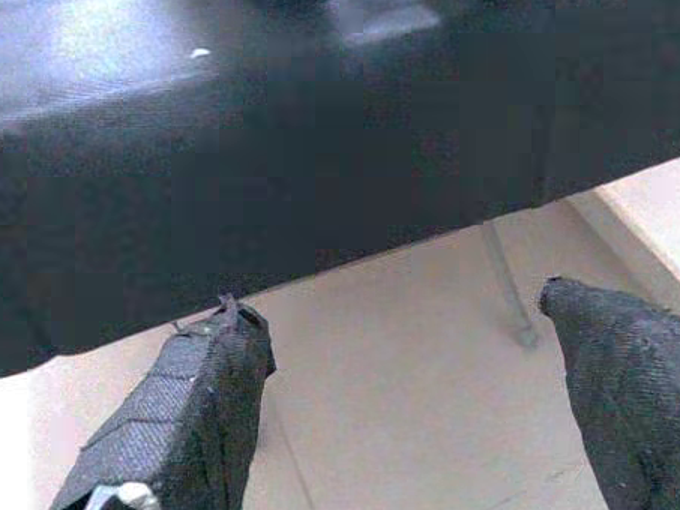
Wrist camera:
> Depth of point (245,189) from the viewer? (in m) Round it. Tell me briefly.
From where the picture was taken, point (245,189) is about 0.25 m away.
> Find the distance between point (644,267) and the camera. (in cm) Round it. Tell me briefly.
From the lens, point (644,267) is about 88 cm away.
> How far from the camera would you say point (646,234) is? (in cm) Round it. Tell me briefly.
Point (646,234) lies at roughly 86 cm from the camera.
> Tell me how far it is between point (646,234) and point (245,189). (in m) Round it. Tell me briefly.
The direct distance between point (646,234) and point (245,189) works out to 0.78 m.
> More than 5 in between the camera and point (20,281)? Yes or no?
Yes.
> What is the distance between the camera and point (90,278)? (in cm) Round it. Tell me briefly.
The z-distance from the camera to point (90,278) is 26 cm.
